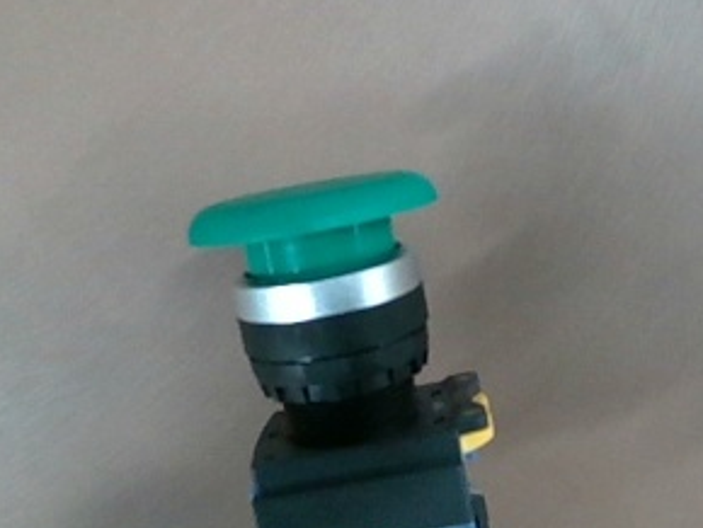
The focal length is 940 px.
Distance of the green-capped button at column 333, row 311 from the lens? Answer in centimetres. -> 13.9cm
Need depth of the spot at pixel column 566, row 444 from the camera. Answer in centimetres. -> 21.1cm
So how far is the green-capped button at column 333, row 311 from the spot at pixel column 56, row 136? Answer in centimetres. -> 10.2cm
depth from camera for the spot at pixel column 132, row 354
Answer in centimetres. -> 22.1cm
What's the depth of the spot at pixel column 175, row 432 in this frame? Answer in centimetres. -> 22.4cm
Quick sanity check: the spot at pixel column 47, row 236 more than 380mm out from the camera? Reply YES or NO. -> NO
